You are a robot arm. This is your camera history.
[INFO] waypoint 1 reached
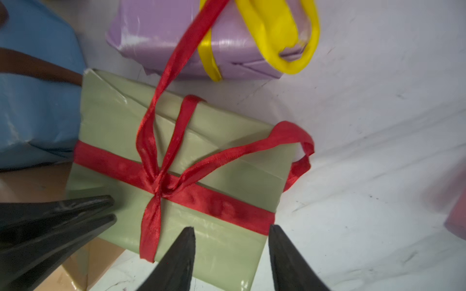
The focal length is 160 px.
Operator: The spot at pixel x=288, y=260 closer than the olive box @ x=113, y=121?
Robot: yes
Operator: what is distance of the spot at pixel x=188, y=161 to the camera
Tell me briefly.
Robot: Around 12.6 centimeters.
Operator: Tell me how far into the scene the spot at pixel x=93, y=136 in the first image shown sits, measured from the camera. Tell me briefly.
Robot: About 13.1 centimeters.
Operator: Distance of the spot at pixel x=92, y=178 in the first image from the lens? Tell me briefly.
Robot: I'd estimate 13.4 centimeters.
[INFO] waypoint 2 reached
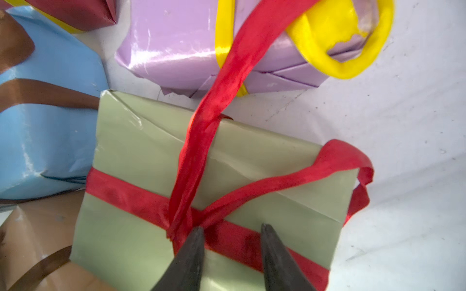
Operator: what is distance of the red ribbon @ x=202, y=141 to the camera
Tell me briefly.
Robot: 9.7 centimeters or so.
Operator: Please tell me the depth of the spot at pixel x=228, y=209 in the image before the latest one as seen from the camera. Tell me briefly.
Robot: The depth is 12.8 centimeters.
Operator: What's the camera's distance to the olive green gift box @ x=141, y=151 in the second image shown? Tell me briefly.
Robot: Roughly 10.9 centimeters from the viewpoint.
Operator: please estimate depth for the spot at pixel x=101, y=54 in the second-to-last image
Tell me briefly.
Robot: Roughly 19.7 centimeters from the viewpoint.
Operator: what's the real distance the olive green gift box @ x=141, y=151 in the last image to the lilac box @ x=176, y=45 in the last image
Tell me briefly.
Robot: About 6.6 centimeters.
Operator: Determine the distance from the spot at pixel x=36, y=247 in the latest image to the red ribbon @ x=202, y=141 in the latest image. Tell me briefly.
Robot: Estimated: 17.0 centimeters.
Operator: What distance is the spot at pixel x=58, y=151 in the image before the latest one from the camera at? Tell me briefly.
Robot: 15.9 centimeters or so.
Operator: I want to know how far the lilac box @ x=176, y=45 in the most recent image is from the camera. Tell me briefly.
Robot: The camera is 9.3 centimeters from the lilac box @ x=176, y=45 in the most recent image.
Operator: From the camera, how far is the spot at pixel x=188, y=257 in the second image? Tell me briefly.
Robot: The spot at pixel x=188, y=257 in the second image sits about 7.0 centimeters away.
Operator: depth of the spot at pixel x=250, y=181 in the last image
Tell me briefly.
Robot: 9.5 centimeters or so.
